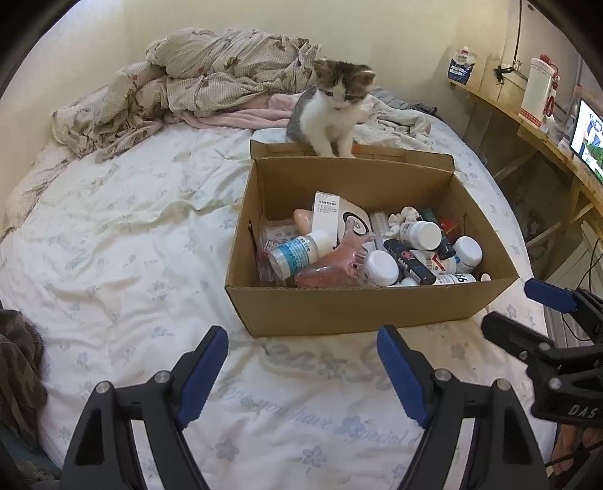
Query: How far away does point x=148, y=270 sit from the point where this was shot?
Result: about 259 millimeters
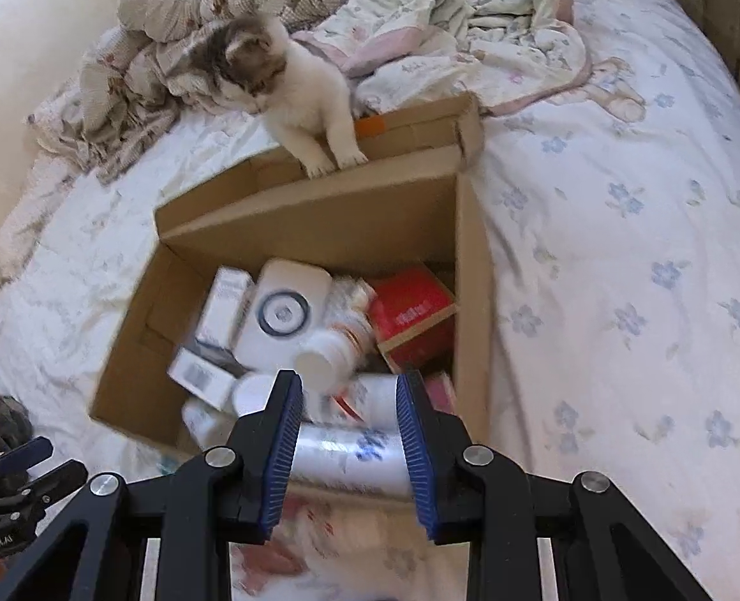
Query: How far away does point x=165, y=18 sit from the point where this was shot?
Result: about 593 millimeters
